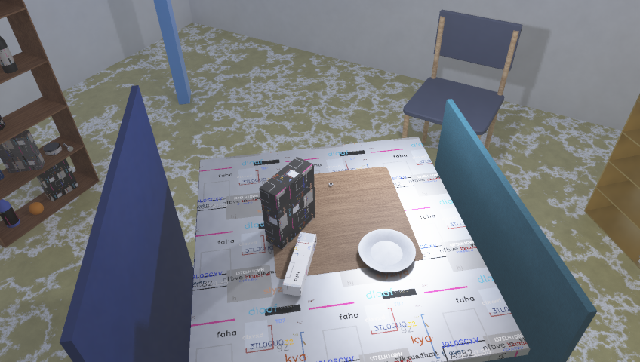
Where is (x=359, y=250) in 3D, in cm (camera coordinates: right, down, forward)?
(11.1, 19.3, 135.3)

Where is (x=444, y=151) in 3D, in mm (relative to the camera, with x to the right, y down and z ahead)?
(461, -107, 1784)

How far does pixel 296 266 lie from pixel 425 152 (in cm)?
69.1

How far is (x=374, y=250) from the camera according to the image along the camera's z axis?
1368mm

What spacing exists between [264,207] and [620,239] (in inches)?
79.27

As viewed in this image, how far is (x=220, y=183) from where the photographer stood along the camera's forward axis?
160.5 cm

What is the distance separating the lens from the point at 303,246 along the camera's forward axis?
133.9 cm

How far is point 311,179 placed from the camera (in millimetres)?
1365

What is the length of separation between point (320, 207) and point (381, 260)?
276 mm

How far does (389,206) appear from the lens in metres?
1.51

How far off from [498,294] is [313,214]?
1.835 ft

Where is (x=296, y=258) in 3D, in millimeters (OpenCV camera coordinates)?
(-62, 209, 1307)

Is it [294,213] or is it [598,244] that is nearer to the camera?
[294,213]

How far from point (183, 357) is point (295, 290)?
2.296ft

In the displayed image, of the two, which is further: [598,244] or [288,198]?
[598,244]

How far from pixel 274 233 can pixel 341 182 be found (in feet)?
1.12

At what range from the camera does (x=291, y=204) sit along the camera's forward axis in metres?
1.32

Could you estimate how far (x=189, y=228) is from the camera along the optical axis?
254.7 centimetres

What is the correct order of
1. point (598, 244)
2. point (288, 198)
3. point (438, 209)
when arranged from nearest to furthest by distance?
1. point (288, 198)
2. point (438, 209)
3. point (598, 244)

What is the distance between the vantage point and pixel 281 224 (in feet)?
4.33

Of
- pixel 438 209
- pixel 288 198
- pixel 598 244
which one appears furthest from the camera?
pixel 598 244

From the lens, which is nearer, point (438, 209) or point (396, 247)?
point (396, 247)

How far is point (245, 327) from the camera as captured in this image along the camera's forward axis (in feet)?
3.91
